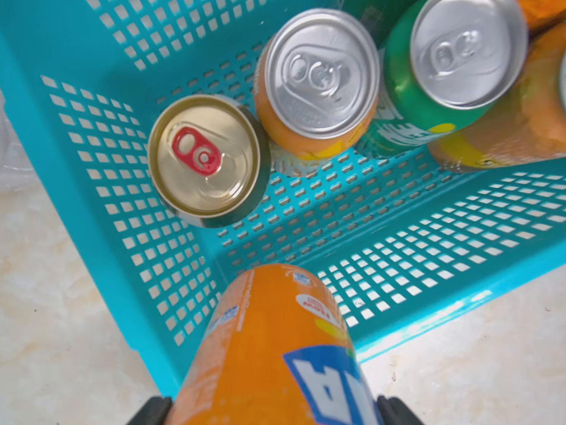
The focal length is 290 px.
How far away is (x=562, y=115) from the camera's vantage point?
15.3 centimetres

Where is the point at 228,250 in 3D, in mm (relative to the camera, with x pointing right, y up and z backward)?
(-48, -33, -253)

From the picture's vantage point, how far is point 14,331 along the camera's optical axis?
24.3cm

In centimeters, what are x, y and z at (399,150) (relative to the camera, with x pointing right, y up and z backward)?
(7.8, 3.8, -20.9)

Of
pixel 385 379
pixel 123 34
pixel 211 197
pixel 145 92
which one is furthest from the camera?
pixel 385 379

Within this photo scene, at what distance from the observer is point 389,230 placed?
0.255 meters

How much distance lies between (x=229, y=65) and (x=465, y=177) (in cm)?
22.0

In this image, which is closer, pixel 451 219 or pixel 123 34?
pixel 123 34

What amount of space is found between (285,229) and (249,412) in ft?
0.648

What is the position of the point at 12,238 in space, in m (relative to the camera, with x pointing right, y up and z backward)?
(-0.238, -0.021, -0.240)

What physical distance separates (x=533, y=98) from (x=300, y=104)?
0.118 m

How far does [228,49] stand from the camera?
0.797 feet

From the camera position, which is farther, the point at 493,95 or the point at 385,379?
the point at 385,379

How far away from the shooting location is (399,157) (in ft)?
0.857

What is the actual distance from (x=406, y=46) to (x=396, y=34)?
0.44 inches

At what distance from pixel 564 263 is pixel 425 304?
79mm

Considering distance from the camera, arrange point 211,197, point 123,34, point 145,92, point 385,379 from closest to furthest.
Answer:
1. point 211,197
2. point 123,34
3. point 145,92
4. point 385,379

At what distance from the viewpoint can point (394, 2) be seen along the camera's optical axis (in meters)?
0.168

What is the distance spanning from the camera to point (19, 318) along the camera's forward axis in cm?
24.3

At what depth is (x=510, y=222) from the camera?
20.3cm

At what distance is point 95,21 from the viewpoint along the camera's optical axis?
0.178 metres

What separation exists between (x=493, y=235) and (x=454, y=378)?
154 millimetres

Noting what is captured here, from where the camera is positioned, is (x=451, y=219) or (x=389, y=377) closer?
(x=451, y=219)
